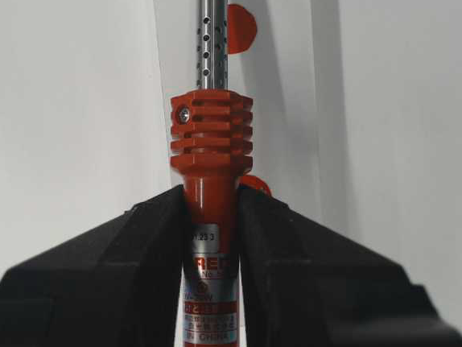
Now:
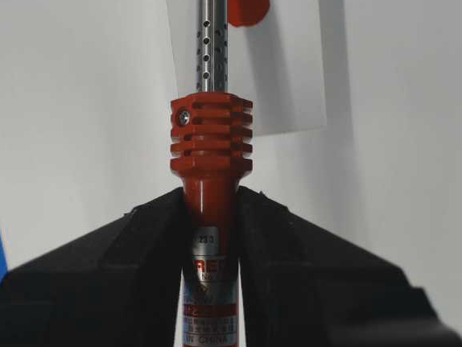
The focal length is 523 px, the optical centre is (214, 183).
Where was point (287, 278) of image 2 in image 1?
on the gripper
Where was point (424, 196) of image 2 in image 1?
out of view
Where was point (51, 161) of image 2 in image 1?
hidden
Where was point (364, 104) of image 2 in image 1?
hidden
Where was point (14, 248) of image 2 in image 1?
out of view
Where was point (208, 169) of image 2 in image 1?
moved
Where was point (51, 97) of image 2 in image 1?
hidden
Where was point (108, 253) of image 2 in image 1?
on the gripper
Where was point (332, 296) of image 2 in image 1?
on the gripper
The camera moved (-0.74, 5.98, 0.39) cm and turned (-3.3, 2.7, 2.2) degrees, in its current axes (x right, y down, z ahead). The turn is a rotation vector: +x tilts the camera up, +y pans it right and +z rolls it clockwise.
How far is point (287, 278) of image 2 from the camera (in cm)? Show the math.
Same point in image 1: it moves with the camera, so can't triangulate
Depth by eye ≈ 7.9 cm
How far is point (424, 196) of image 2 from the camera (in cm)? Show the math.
Same point in image 1: out of view, so can't triangulate
Depth by eye ≈ 22.3 cm
